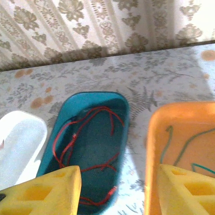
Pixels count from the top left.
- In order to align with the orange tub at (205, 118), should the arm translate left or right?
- Right
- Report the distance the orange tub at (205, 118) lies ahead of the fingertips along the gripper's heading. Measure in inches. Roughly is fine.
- 9 in
